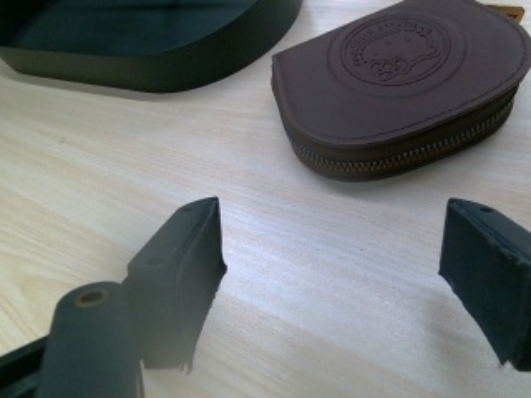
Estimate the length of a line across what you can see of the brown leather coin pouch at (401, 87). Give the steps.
Actual span ≈ 10.8 cm
Edge pixels: (287, 133), (528, 37)
Span in pixels = sqrt((528 - 287)^2 + (133 - 37)^2) = 259 px
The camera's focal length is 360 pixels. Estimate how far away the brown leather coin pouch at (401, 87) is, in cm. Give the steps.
Distance = focal length * actual span / span in pixels = 360 * 10.8 / 259 = 15.0 cm
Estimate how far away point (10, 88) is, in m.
0.287
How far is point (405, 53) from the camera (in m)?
0.160
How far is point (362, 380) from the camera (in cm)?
12.2
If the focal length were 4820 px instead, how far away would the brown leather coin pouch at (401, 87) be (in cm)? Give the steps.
Distance = focal length * actual span / span in pixels = 4820 * 10.8 / 259 = 201.0 cm
